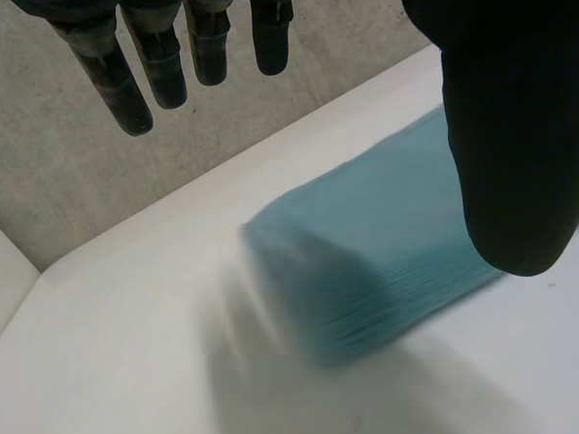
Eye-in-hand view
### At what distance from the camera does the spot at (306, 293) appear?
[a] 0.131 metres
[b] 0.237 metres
b

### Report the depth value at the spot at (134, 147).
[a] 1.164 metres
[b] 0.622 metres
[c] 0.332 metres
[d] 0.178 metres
b

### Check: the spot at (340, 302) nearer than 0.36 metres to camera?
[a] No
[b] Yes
b

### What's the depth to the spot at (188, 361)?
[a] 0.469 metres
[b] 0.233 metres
b

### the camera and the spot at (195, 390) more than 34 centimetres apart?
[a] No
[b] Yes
a

